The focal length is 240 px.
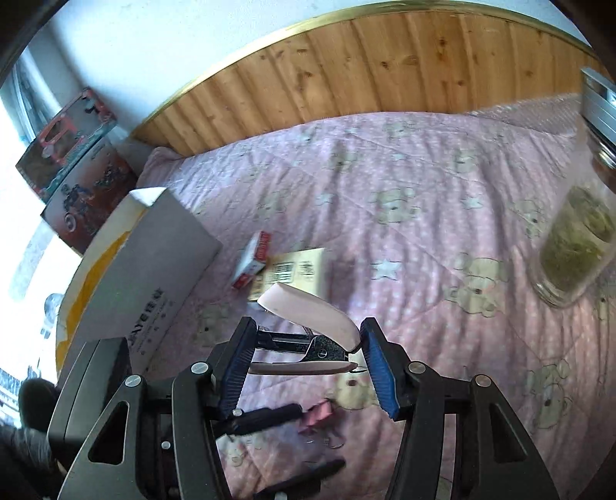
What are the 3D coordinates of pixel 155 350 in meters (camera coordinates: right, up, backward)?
(-0.209, -0.123, -0.259)

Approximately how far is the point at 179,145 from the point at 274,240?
2.267ft

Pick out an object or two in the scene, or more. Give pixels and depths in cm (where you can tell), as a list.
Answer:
- glass jar [574,246]
- bed [424,200]: 23.6 cm
- pink stapler [308,331]
- white box [154,277]: 24.5 cm

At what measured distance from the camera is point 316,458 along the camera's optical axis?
136mm

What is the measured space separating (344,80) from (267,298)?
44.1 cm

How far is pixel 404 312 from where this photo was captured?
18.1 cm

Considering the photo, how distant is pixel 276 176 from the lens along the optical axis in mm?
377

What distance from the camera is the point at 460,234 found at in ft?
0.644

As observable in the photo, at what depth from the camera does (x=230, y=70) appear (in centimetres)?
39.2

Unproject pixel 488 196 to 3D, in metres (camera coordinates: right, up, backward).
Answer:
(0.203, 0.072, -0.203)

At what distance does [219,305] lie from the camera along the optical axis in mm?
262

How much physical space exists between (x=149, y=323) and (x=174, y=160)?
2.388ft

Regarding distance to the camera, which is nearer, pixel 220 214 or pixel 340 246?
pixel 340 246

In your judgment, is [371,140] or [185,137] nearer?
[371,140]

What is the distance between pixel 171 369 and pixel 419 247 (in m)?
0.312

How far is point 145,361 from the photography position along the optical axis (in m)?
0.246

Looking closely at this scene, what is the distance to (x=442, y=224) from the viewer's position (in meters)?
0.211

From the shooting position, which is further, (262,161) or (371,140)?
(262,161)
